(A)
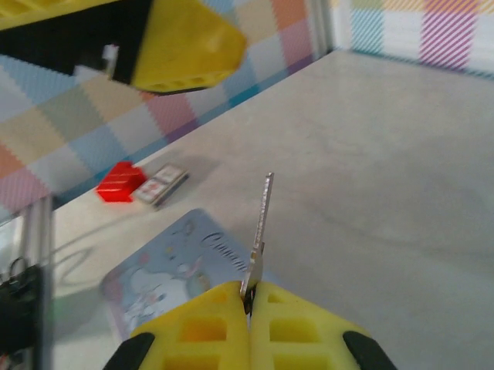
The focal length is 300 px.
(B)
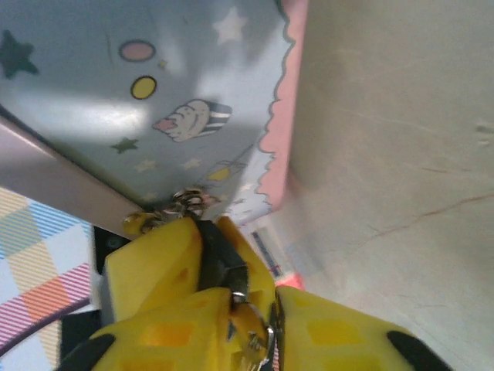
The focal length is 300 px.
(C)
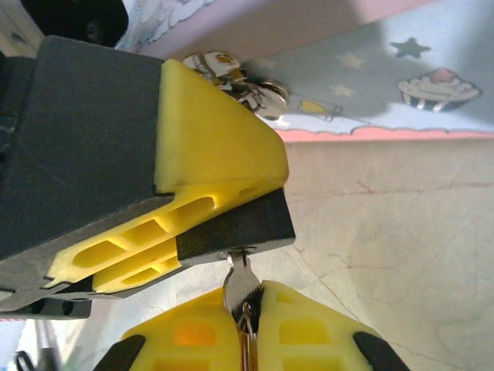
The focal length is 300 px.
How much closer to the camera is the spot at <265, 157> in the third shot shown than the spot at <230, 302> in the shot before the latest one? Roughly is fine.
2 cm
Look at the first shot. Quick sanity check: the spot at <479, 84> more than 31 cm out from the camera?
yes
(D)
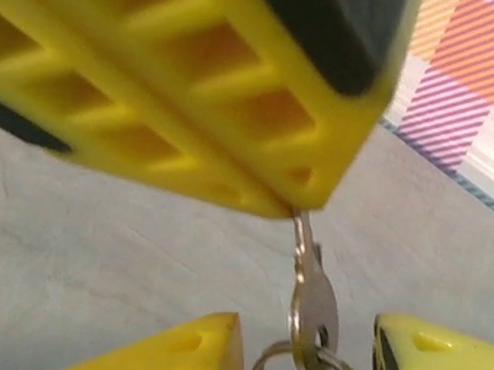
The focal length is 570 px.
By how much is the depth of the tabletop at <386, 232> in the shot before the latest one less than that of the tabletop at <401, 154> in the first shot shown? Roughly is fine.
30 cm
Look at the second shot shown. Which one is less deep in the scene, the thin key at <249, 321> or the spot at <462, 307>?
the spot at <462, 307>
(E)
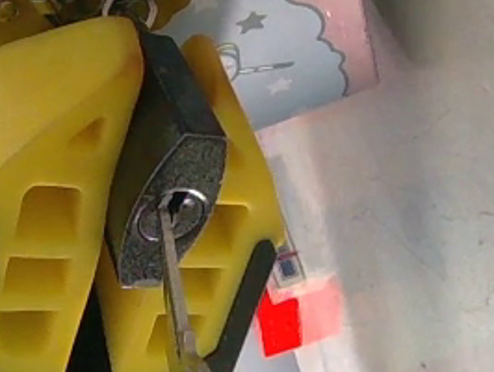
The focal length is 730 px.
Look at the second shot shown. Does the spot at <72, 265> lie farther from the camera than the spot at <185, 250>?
yes
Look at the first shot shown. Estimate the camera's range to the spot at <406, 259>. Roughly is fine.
about 30 cm
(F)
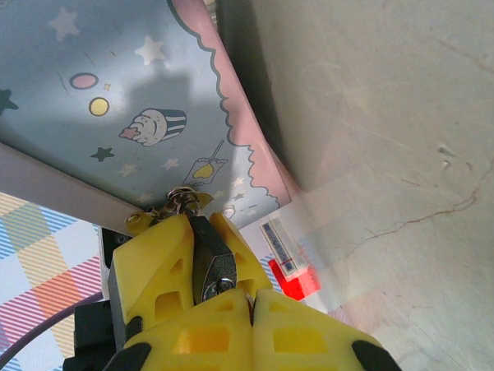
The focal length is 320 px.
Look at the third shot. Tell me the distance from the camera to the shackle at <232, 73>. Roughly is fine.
about 9 cm
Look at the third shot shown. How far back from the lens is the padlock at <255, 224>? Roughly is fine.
about 8 cm
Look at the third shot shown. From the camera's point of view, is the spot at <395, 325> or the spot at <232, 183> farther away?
the spot at <395, 325>
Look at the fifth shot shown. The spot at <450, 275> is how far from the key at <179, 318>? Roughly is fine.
about 14 cm
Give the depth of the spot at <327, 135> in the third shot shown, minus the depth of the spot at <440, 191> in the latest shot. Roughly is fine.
6 cm
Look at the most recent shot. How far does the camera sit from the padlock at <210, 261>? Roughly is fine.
about 11 cm
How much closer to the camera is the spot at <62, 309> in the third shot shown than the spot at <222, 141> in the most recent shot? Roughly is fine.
3 cm
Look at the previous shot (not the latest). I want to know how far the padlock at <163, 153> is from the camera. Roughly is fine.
about 11 cm
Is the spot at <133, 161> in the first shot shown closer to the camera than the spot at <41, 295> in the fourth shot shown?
no
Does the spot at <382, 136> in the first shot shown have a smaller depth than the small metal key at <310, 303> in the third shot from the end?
no
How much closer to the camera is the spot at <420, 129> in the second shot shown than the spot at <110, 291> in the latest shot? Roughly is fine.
7 cm
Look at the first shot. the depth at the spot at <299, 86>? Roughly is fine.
about 63 cm
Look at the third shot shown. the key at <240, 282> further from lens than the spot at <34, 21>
no
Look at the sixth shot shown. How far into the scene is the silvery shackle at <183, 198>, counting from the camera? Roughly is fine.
about 15 cm
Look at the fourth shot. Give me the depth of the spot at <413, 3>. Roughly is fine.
about 6 cm
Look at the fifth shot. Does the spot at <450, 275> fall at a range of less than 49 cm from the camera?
yes
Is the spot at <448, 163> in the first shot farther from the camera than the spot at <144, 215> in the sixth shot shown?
yes
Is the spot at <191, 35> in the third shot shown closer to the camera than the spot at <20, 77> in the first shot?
yes
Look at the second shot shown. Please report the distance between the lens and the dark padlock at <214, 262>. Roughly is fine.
about 10 cm
